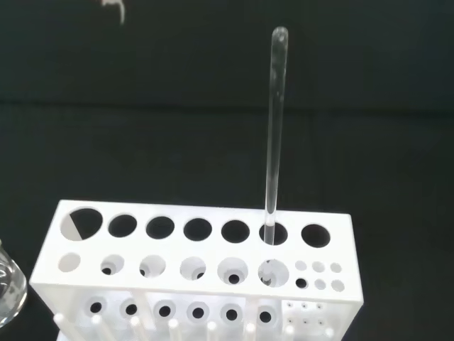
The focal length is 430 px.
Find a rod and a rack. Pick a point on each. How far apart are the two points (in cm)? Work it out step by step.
Rod: pixel (273, 127), depth: about 26.3 cm
Rack: pixel (198, 284), depth: about 29.7 cm
Gap across the image: about 11.5 cm
Depth gap = 29.7 - 26.3 = 3.4 cm
Total distance = sqrt(gap across the image^2 + depth gap^2) = sqrt(11.5^2 + 3.4^2) = 12.0 cm
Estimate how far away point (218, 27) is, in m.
0.65
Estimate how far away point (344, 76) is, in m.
0.58
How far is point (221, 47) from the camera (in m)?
0.62
